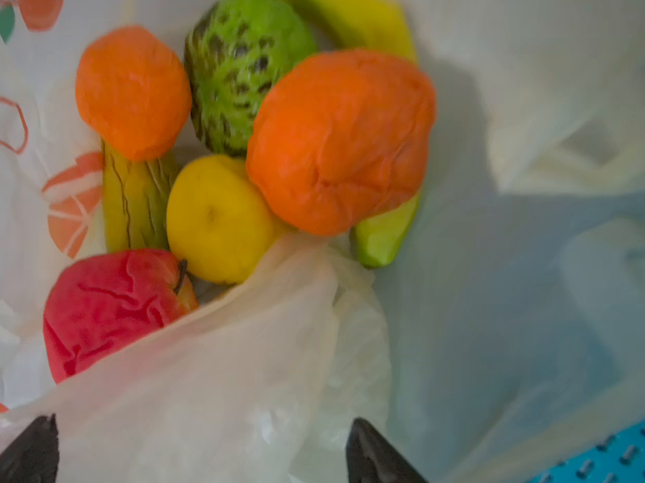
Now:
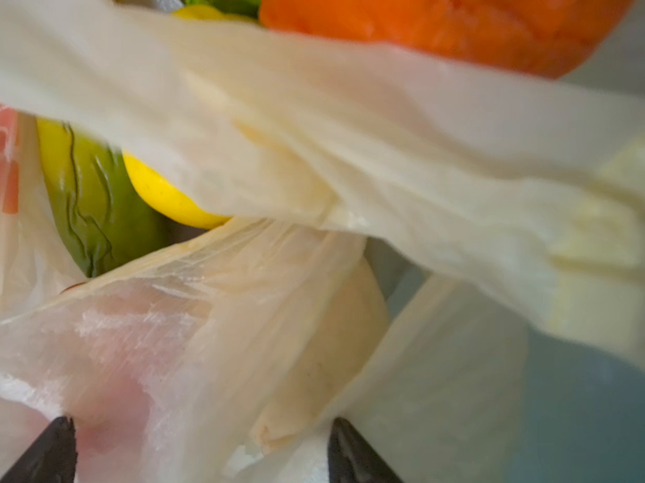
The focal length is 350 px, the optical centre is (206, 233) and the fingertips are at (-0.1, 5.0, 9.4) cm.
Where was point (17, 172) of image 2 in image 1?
[84, 235]
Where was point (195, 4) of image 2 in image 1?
[219, 154]
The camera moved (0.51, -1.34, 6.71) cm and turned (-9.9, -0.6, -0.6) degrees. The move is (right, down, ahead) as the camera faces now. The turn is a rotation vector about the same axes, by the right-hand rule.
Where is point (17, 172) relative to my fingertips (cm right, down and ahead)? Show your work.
Same point in image 1: (84, 235)
Lens distortion: small
With the camera's turn undone = (84, 235) rotated by (9.9, 0.6, 0.6) degrees = (87, 173)
Shift in x = 87 - 17 = 70 px
Pixels from centre = 87 - 206 = -119 px
Depth = (focal length × move right - pixels from centre × move ahead) / shift = (350 × 0.51 - (-119) × 6.71) / 70 = (178.5 - (-798.49)) / 70 = 976.99 / 70 = 14.0 cm
Right of the camera = (x - centre x) × depth / focal length = (17 - 206) × 14.0 / 350 = -7.6 cm
Down from the camera = (y - centre y) × depth / focal length = (172 - 233) × 14.0 / 350 = -2.4 cm
Offset = (right, down, depth) - fingertips = (-7.6, -2.4, 14.0) - (-0.1, 5.0, 9.4) = (-7.5, -7.4, 4.6) cm
If I closed now, would that point be between the fingertips? no
